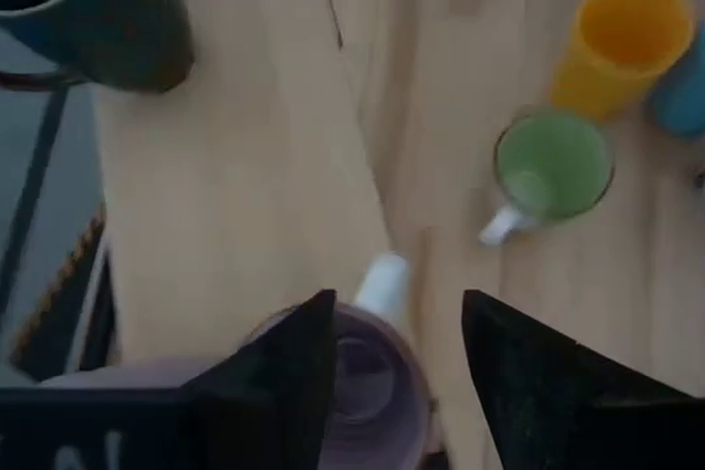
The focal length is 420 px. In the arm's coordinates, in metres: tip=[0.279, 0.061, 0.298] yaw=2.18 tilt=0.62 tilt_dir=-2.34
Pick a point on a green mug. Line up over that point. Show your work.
Green mug: at (552, 161)
Going straight down, the gripper lands at: (426, 341)
Gap right in the picture ≈ 0.115 m
Gap up in the picture ≈ 0.148 m
Picture right, in the arm's axes = (cos(yaw), sin(yaw)) = (cos(2.18), sin(2.18)) = (-0.572, 0.820)
Picture up, in the arm's axes = (-sin(yaw), cos(yaw)) = (-0.820, -0.572)
Move = gap right × picture right + gap up × picture up = 0.115 × (-0.572, 0.820) + 0.148 × (-0.820, -0.572) = (-0.187, 0.010) m
New position = tip + move = (0.279, 0.061) + (-0.187, 0.010) = (0.092, 0.071) m
Length of the move = √((-0.187)² + 0.010²) = 0.187 m
Lined up before moving (within 0.02 m)? 0.187 ≥ 0.02, so no
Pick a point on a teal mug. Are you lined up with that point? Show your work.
Teal mug: at (114, 43)
Going straight down, the gripper lands at: (426, 341)
Gap right in the picture ≈ -0.169 m
Gap up in the picture ≈ 0.164 m
Picture right, in the arm's axes = (cos(yaw), sin(yaw)) = (cos(2.18), sin(2.18)) = (-0.572, 0.820)
Picture up, in the arm's axes = (-sin(yaw), cos(yaw)) = (-0.820, -0.572)
Move = gap right × picture right + gap up × picture up = -0.169 × (-0.572, 0.820) + 0.164 × (-0.820, -0.572) = (-0.038, -0.232) m
New position = tip + move = (0.279, 0.061) + (-0.038, -0.232) = (0.241, -0.171) m
Length of the move = √((-0.038)² + (-0.232)²) = 0.235 m
Lined up (within 0.02 m)? 0.235 ≥ 0.02, so no
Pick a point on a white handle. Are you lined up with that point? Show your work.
White handle: at (509, 219)
Going straight down, the gripper lands at: (426, 341)
Gap right in the picture ≈ 0.069 m
Gap up in the picture ≈ 0.088 m
Picture right, in the arm's axes = (cos(yaw), sin(yaw)) = (cos(2.18), sin(2.18)) = (-0.572, 0.820)
Picture up, in the arm's axes = (-sin(yaw), cos(yaw)) = (-0.820, -0.572)
Move = gap right × picture right + gap up × picture up = 0.069 × (-0.572, 0.820) + 0.088 × (-0.820, -0.572) = (-0.112, 0.006) m
New position = tip + move = (0.279, 0.061) + (-0.112, 0.006) = (0.167, 0.067) m
Length of the move = √((-0.112)² + 0.006²) = 0.112 m
Lined up (within 0.02 m)? 0.112 ≥ 0.02, so no
